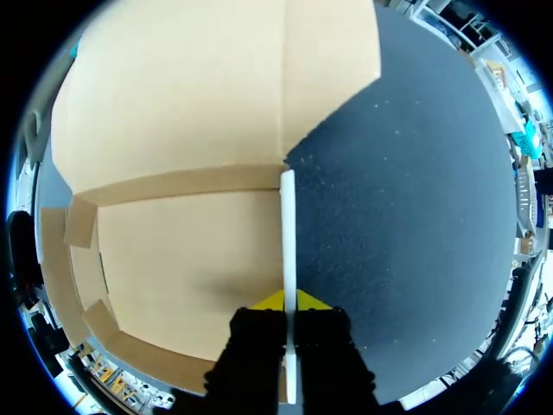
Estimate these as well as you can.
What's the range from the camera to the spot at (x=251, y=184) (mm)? About 106 mm.
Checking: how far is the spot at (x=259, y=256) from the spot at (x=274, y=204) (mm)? That's roughly 32 mm.
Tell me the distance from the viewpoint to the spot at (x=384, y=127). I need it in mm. It's 110 mm away.
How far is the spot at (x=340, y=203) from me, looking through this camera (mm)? It's 111 mm away.
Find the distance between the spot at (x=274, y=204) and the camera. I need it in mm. Its depth is about 107 mm.
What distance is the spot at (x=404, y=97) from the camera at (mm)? 111 mm from the camera.
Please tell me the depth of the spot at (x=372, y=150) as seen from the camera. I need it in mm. It's 111 mm away.
